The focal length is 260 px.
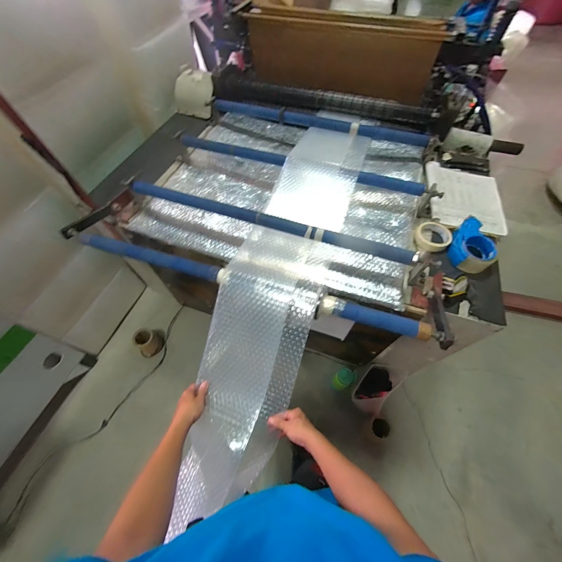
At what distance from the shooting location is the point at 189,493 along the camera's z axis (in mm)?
596

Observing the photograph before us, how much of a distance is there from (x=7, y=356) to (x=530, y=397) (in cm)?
230.4

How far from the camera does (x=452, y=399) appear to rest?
1.294 metres

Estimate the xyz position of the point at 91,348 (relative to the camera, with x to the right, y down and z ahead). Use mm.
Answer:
(-958, 343, 1301)

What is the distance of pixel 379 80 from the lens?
43.12 inches

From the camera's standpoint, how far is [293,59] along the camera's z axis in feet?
3.634

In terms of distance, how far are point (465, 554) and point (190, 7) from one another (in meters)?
3.414

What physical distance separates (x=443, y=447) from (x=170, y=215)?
4.674 feet

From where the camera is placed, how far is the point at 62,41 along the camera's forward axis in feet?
2.504

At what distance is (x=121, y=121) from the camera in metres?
1.045

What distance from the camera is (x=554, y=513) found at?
3.158 feet

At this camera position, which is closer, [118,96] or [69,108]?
[69,108]

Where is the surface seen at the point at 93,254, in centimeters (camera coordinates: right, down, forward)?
(-86.0, -12.2, 117.9)

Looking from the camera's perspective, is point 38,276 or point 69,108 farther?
point 38,276

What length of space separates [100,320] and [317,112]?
1.397m

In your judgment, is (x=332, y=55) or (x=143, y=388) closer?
(x=332, y=55)

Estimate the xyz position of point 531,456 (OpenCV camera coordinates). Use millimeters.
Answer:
(1006, 705, 1034)

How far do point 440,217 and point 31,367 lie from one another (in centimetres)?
167.2

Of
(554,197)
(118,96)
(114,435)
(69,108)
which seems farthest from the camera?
(554,197)

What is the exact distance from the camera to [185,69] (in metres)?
1.106

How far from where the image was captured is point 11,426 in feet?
3.489

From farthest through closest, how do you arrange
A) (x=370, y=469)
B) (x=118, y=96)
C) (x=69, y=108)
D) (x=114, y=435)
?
(x=114, y=435), (x=370, y=469), (x=118, y=96), (x=69, y=108)

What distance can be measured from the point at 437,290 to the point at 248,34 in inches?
47.19
